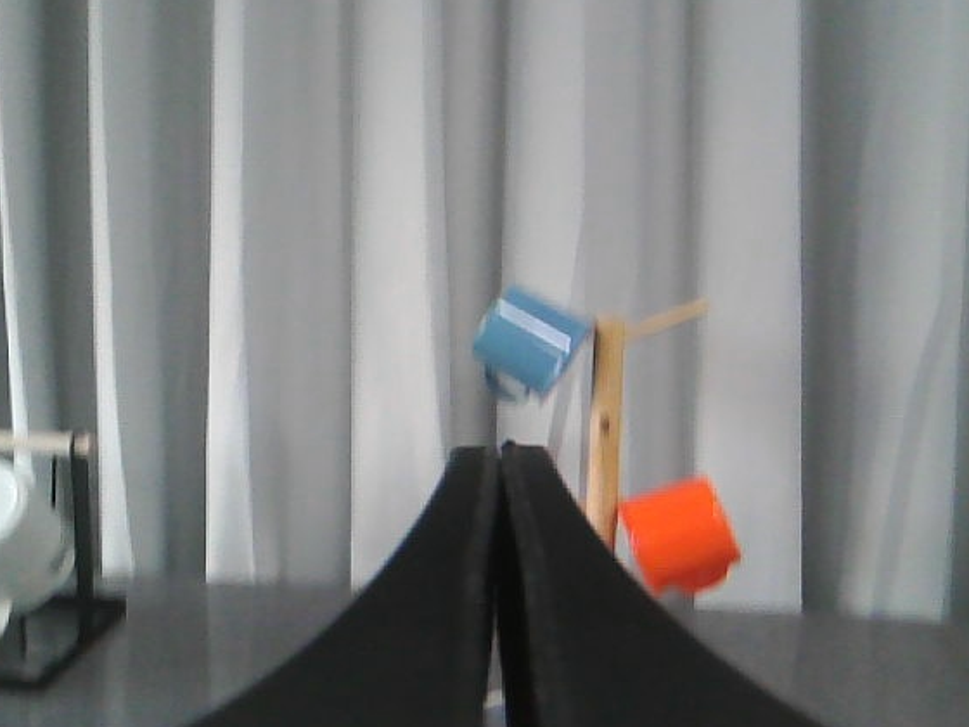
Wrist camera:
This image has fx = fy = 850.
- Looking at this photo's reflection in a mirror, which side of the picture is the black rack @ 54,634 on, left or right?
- Right
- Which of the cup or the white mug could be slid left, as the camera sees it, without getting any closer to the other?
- The white mug
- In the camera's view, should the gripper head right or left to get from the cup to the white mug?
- Left
